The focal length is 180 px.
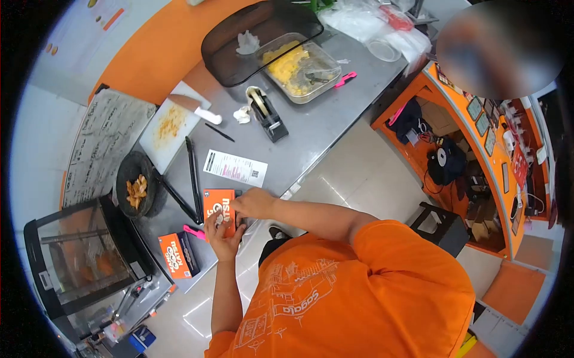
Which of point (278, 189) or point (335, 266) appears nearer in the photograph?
point (335, 266)

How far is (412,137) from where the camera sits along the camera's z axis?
1140mm

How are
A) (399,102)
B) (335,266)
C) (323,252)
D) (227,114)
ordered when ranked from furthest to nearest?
1. (399,102)
2. (227,114)
3. (323,252)
4. (335,266)

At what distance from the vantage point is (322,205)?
43.5cm

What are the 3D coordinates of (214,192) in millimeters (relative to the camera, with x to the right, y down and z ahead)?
(-232, 35, 520)

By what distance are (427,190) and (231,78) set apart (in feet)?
4.96

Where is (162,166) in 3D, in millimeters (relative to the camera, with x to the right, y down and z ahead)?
(-511, -56, 595)

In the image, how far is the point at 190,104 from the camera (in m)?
0.59

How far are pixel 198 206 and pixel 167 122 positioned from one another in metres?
0.38

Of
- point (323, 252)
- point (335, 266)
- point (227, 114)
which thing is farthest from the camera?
point (227, 114)

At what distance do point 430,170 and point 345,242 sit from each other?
123.1 centimetres

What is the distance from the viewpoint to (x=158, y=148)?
0.60 meters

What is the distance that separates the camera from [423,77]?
0.56 metres

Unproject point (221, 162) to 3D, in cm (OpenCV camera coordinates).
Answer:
(-23.3, -6.2, 58.5)

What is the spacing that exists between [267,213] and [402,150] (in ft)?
3.99

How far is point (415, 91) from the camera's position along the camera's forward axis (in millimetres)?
683

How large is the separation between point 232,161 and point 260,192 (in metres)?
0.17

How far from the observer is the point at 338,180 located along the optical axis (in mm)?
1368

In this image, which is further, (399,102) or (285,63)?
(399,102)

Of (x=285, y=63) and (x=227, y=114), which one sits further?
(x=227, y=114)

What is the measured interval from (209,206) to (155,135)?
417mm

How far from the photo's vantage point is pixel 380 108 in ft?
4.49

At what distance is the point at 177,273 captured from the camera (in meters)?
0.51
